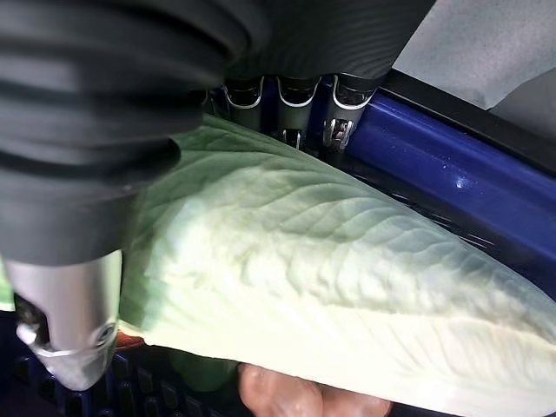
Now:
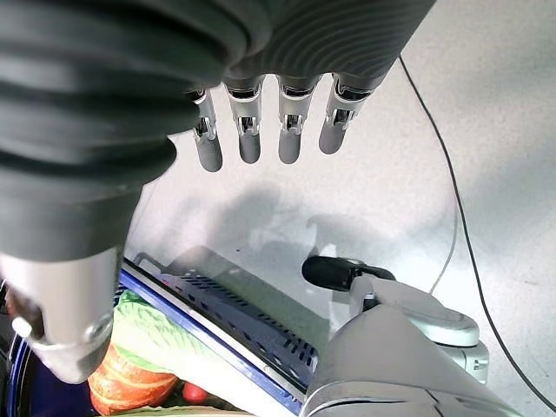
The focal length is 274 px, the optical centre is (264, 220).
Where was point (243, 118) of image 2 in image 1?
moved
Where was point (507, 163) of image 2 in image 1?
out of view
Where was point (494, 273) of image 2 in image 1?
out of view
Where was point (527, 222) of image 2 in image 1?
out of view
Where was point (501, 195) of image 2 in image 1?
out of view
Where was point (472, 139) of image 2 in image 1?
out of view
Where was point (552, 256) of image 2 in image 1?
out of view
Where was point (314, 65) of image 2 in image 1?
on the gripper
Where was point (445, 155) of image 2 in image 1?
out of view
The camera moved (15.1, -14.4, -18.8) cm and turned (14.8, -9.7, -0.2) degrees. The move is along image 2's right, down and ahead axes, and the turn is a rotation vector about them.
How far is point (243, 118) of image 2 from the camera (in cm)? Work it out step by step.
Same point in image 1: it moved, so can't triangulate
Depth ~ 15.2 cm
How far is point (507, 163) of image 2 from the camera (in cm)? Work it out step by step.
Same point in image 1: out of view, so can't triangulate
Depth ~ 59.7 cm
